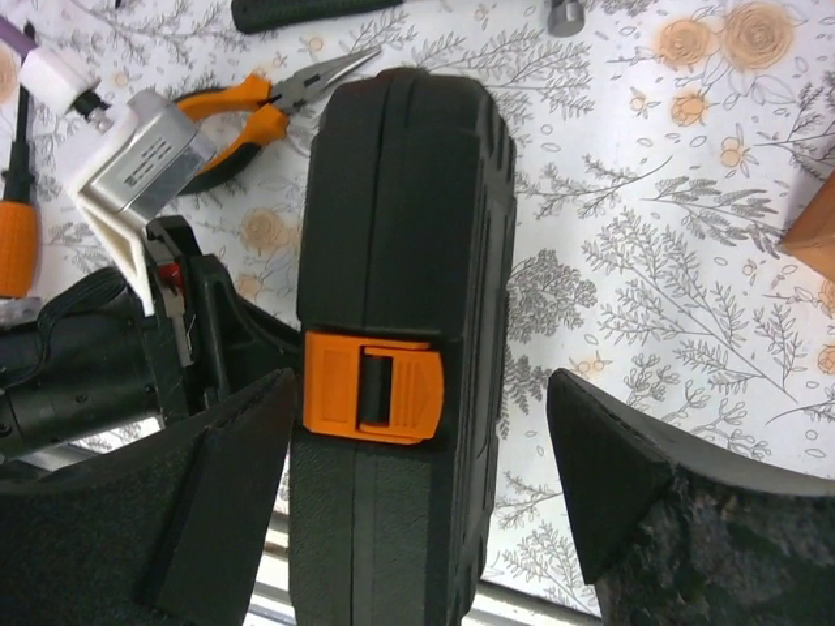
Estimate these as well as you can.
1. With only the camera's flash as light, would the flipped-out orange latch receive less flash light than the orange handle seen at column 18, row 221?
No
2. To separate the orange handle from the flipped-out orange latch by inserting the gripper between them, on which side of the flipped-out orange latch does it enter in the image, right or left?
Left
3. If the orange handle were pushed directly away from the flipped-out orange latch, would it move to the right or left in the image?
Left
